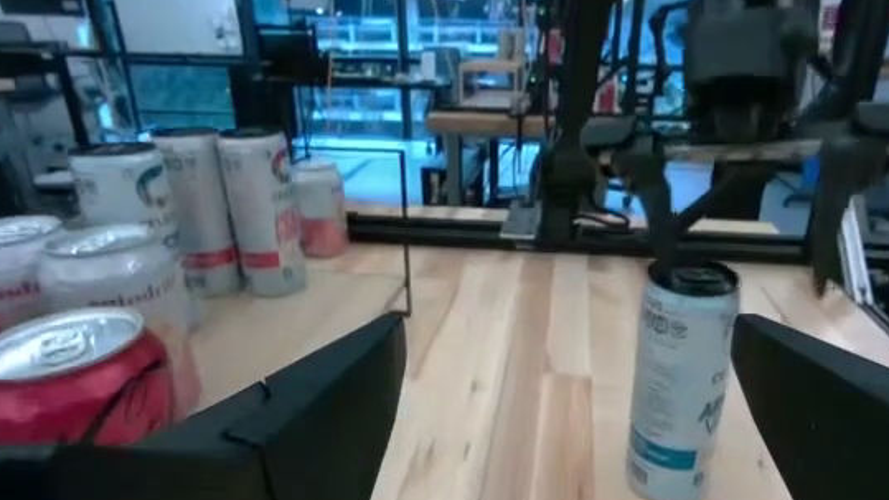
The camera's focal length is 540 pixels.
In this wrist-cam shot, should you move up or down to point straight at the Coca-Cola can at [78, 363]?
Answer:
down
so is the white-and-blue canned beverage at [690, 301] left of the tool tip or what
Answer:
no
how far left or right do the fingers have to go to be in line with the Coca-Cola can at [78, 363]
(in millimeters)
Answer:
left: 175 millimetres
Along the line the hand is pointing, how far ahead of the fingertips does the Coca-Cola can at [78, 363] lie in millimeters?
Answer:
72 millimetres
Tell me how much farther the gripper must advance to line up with the white-and-blue canned beverage at [690, 301]. (in millimeters)
Answer:
172 millimetres
